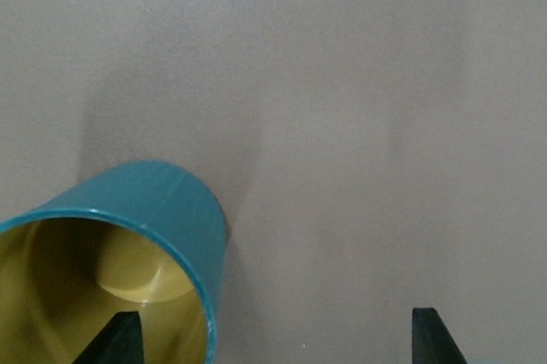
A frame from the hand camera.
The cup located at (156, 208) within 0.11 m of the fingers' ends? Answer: Yes.
